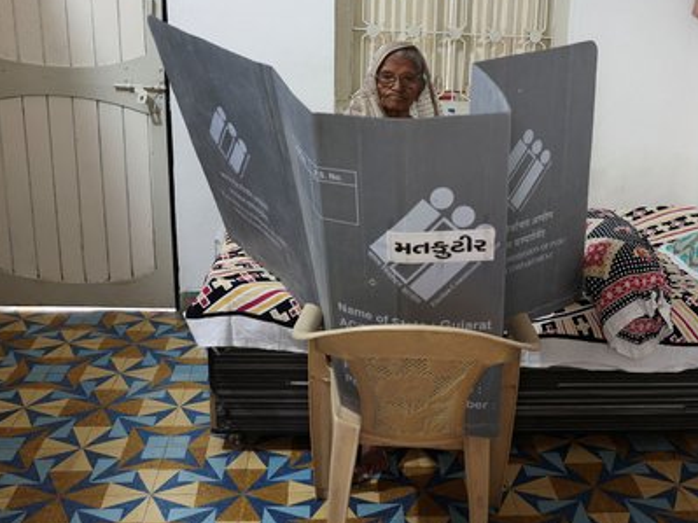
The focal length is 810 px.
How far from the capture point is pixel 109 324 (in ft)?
12.3

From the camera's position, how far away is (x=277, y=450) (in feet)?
9.03

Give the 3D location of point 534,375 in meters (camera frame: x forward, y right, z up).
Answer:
(2.61, 0.60, -0.37)

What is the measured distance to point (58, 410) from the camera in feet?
9.89

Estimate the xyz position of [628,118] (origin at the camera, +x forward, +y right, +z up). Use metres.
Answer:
(3.61, 1.28, 0.66)

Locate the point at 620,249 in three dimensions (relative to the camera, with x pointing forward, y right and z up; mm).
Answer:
(2601, 890, 40)

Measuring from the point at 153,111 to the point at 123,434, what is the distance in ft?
4.78

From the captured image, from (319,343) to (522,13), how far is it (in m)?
2.36

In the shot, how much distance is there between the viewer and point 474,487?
1997 millimetres

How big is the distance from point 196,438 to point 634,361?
1.48 meters

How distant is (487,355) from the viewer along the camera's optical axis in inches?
67.6

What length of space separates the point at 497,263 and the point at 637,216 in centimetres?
204

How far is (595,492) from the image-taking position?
8.18 ft

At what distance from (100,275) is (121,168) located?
0.52m

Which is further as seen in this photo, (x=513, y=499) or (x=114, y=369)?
(x=114, y=369)

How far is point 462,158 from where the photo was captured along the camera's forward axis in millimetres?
1498

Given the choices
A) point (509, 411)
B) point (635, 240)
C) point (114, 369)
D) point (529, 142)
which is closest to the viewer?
point (529, 142)

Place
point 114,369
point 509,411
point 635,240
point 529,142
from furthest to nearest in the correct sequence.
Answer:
point 114,369 > point 635,240 > point 509,411 > point 529,142

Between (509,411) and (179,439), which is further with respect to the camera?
(179,439)

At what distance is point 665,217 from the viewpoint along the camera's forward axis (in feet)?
10.8

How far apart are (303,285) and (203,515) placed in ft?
2.81

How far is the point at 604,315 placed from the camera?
2.51 m

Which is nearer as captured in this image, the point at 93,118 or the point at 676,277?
the point at 676,277
